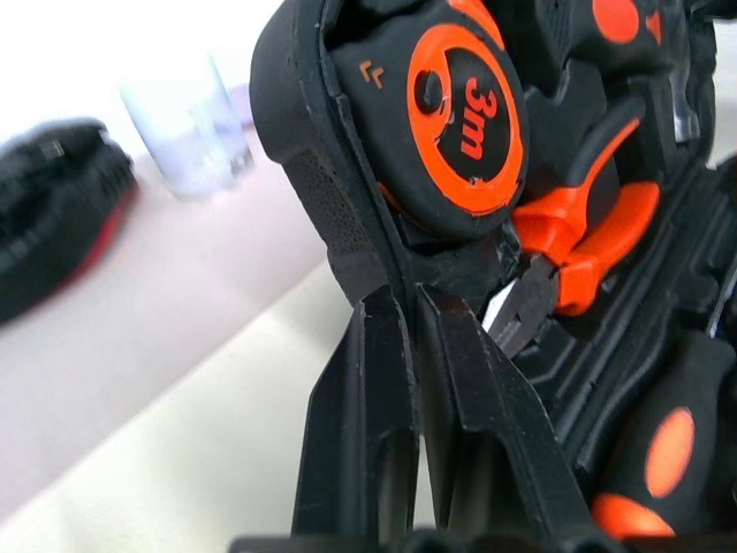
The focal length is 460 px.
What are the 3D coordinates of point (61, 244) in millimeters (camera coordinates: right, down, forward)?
(-203, -22, 300)

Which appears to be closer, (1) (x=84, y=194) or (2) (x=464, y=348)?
(2) (x=464, y=348)

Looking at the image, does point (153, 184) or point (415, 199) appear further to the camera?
point (153, 184)

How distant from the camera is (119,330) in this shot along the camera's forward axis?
0.257 metres

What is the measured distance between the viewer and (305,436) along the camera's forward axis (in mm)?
62

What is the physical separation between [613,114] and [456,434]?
0.515ft

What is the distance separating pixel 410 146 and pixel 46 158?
1.103ft

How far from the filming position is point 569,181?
149 millimetres

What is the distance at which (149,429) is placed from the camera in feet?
0.644

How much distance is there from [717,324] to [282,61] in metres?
0.177

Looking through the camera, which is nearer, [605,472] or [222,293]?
[605,472]

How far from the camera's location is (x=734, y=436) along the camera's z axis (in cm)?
14.0

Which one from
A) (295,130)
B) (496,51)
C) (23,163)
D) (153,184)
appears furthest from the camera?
(153,184)

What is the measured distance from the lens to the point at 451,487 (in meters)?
0.065

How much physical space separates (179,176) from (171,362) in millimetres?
218

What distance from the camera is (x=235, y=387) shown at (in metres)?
0.200

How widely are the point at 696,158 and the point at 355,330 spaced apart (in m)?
0.216

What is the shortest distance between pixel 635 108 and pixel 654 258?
2.36 inches

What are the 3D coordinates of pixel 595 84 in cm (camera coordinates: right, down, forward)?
(8.2, -6.9, 16.0)

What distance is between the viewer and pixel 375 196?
0.091 meters

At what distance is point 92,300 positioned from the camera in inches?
11.42

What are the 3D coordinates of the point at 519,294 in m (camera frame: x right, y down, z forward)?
(0.044, 0.005, 0.131)

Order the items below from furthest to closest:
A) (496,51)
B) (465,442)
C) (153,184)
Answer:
(153,184)
(496,51)
(465,442)
